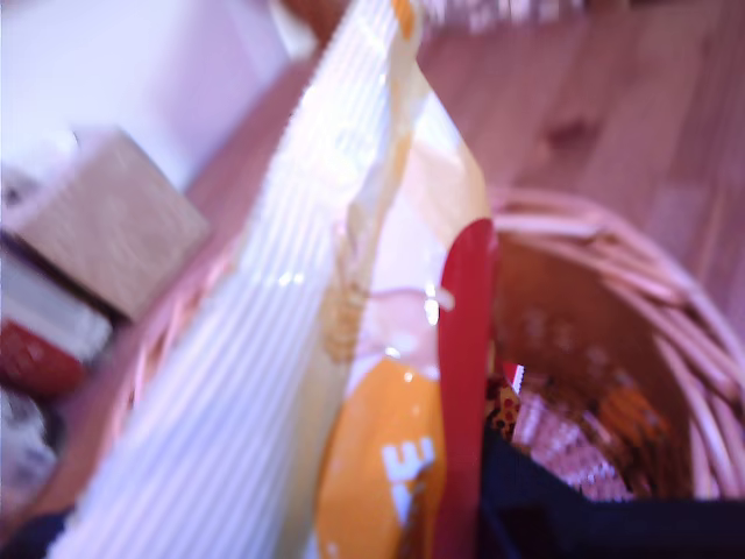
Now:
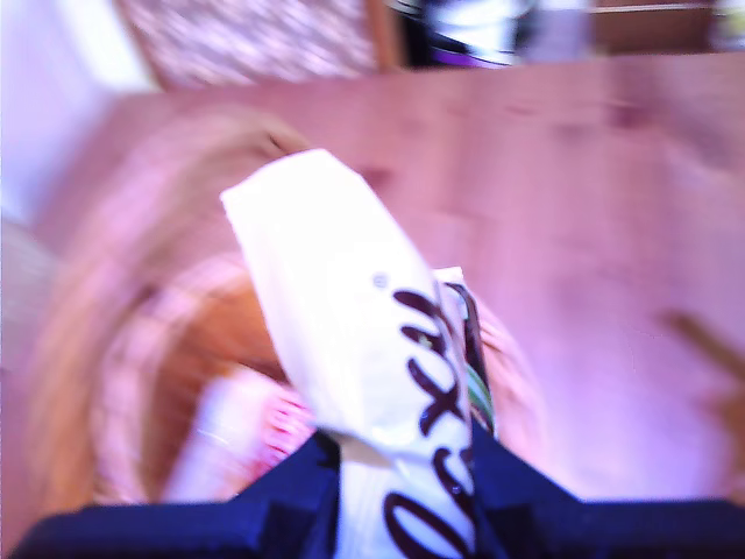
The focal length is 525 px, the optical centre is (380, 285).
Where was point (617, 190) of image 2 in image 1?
out of view
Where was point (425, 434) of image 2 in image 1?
moved
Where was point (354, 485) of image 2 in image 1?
moved
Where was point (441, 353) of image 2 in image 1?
moved
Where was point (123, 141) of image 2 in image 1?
[290, 107]
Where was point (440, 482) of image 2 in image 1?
moved
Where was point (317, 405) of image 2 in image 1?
moved
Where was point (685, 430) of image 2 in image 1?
out of view
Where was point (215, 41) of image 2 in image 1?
out of view
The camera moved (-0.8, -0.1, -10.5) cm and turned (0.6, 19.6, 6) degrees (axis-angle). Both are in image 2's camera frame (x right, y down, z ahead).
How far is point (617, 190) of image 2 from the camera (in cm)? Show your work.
Same point in image 1: out of view, so can't triangulate
Estimated depth ≈ 42.7 cm
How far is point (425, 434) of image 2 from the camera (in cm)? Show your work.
Same point in image 1: it moved, so can't triangulate
Estimated depth ≈ 7.9 cm
